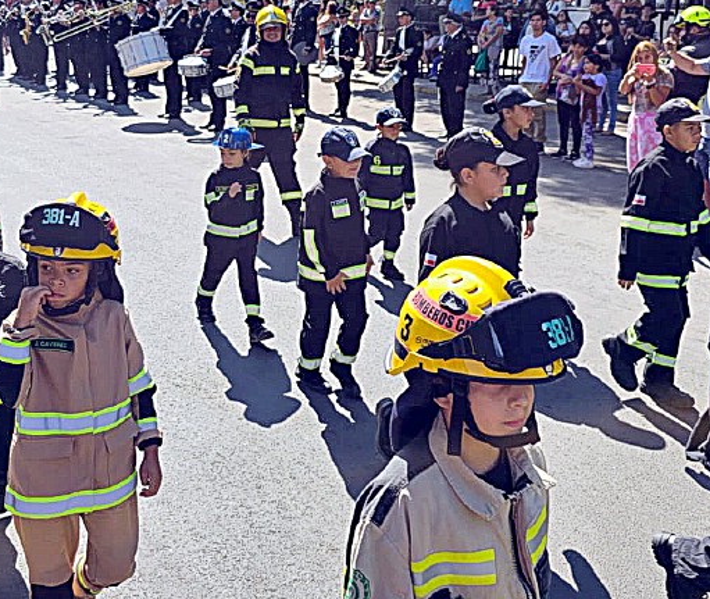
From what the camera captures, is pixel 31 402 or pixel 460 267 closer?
pixel 460 267

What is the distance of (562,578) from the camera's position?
16.9 ft

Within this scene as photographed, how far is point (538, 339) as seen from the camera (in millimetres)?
2458

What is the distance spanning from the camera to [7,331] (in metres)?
3.81

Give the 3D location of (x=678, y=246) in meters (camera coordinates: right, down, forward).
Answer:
(1.99, -0.32, 6.91)

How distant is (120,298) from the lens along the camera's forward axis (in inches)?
161

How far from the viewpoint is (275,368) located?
782 cm

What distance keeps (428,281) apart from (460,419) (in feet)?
1.13

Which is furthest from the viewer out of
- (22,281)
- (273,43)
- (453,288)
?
(273,43)

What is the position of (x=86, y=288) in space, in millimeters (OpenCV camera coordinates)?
(-958, -40, 3923)

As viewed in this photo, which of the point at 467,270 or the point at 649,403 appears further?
the point at 649,403

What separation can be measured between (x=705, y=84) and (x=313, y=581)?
10.1 meters

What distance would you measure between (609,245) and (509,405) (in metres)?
8.81

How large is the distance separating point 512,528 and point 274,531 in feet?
9.89

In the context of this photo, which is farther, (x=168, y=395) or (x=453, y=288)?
(x=168, y=395)

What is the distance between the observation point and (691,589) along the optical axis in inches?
169

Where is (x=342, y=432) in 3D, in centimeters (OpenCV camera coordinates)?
(-8, 82, 679)

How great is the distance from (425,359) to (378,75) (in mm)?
24313

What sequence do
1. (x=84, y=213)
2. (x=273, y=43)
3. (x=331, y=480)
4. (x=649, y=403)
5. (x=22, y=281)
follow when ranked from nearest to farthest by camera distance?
(x=84, y=213) → (x=22, y=281) → (x=331, y=480) → (x=649, y=403) → (x=273, y=43)

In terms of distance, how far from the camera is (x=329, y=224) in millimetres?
7099

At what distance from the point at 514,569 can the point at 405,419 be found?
0.44 m

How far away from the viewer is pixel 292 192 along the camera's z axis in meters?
11.2

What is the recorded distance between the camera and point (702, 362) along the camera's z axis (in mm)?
8045
